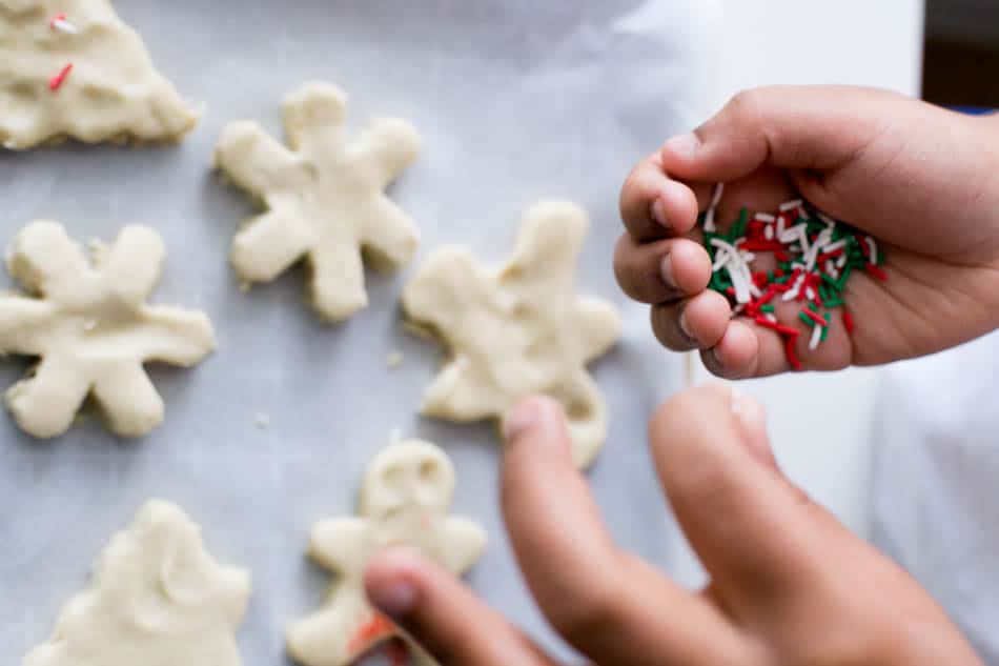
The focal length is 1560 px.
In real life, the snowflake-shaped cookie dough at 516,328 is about 0.069 meters long.
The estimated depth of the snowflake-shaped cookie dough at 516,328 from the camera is 0.420 meters.
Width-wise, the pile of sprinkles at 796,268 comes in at 0.044 meters.
